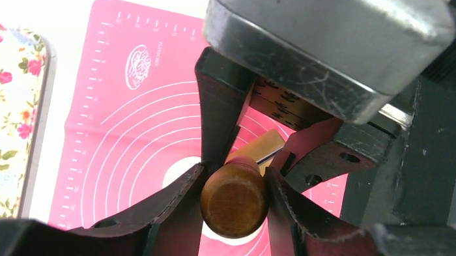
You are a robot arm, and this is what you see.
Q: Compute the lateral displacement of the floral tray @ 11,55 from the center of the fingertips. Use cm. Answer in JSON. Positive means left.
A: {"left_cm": 22.8}
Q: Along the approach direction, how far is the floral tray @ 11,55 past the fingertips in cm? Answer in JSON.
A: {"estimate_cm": 15.6}
